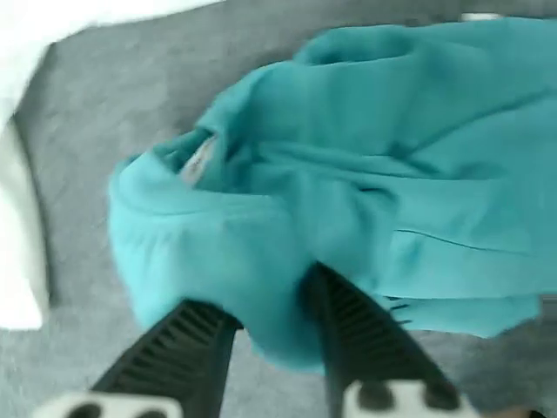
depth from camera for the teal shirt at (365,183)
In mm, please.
175
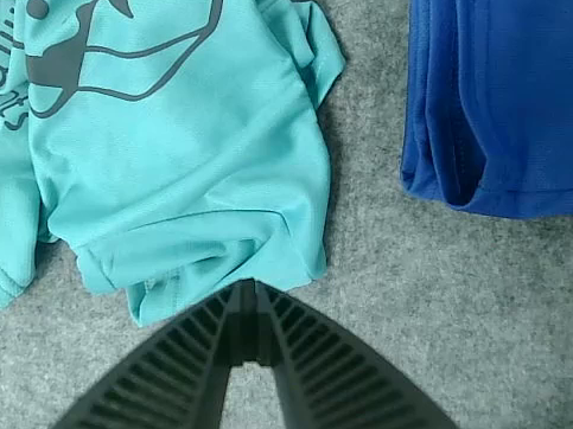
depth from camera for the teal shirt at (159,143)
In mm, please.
244
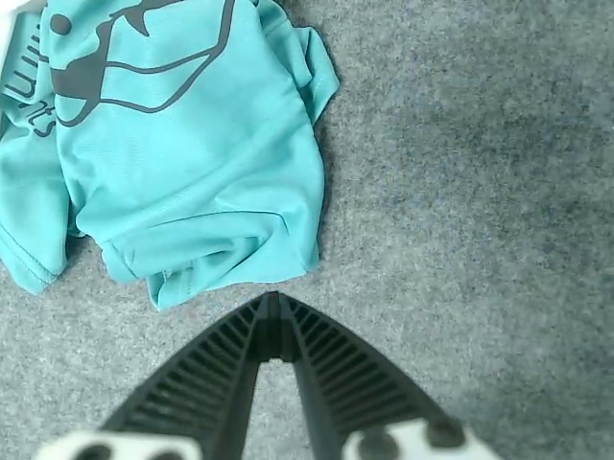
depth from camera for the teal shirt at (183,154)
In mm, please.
224
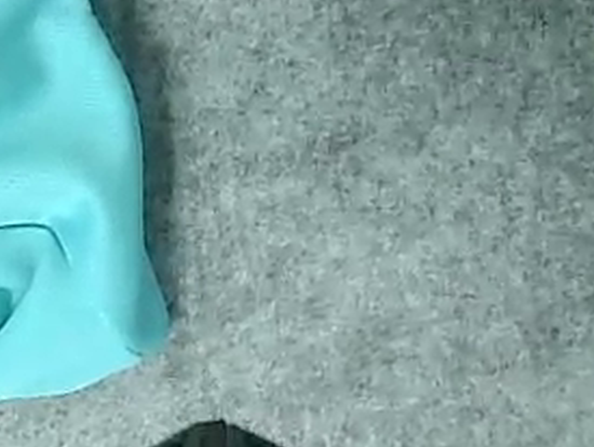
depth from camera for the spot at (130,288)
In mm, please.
206
